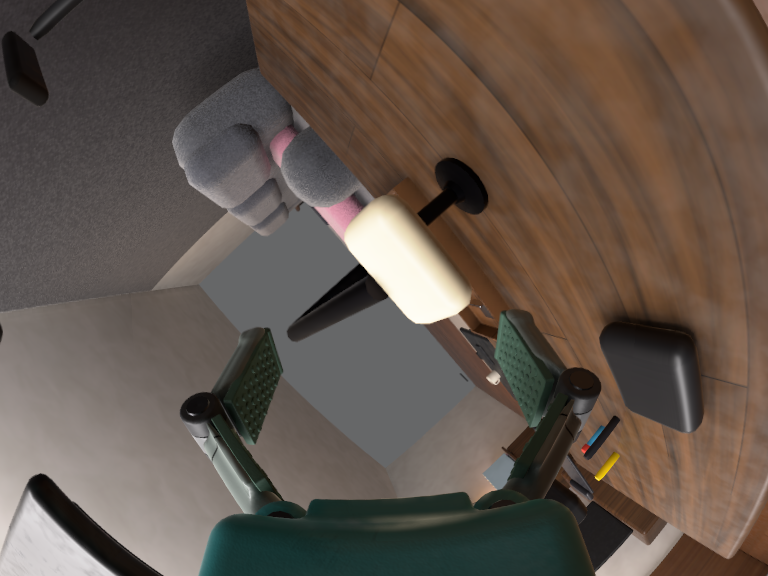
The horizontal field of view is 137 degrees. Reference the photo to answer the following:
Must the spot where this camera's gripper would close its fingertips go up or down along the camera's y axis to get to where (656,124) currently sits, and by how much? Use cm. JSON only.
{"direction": "up", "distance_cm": 12.1}

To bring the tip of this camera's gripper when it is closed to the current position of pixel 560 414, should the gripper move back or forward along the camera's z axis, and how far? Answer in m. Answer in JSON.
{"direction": "back", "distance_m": 0.058}

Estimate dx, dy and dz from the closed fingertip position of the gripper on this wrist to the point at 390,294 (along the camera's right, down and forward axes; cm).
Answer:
(0.3, -1.9, 7.9)

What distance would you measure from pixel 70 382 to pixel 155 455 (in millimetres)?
898

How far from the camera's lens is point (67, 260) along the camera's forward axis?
1.49 meters

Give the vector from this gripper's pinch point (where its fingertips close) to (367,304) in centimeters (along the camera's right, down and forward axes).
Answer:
(-1.2, -1.2, 8.4)

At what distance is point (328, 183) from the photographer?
3.532ft

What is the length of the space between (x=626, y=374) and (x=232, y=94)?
1.50 metres

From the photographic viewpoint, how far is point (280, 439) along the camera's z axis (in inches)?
161.06

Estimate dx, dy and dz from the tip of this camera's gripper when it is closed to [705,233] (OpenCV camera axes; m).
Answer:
(0.215, -0.060, 0.002)

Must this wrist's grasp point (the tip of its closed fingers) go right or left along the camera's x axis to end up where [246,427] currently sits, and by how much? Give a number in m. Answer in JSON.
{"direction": "left", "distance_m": 0.049}

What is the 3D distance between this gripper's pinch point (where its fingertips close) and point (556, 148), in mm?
205

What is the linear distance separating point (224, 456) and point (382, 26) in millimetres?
349

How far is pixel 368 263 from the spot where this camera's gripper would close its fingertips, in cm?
8.1

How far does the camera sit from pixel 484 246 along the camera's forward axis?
1.443 feet

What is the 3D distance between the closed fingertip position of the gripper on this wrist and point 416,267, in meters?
0.07

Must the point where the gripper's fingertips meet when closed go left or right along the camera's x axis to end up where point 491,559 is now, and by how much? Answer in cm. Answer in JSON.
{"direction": "right", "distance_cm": 1.6}

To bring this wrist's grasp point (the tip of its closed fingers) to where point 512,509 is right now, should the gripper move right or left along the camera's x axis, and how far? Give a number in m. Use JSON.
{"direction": "right", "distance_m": 0.022}

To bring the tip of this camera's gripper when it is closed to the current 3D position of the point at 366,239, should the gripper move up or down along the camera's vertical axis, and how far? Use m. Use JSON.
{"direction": "up", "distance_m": 0.052}

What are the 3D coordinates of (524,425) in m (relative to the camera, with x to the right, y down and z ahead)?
(2.626, 2.570, 5.247)
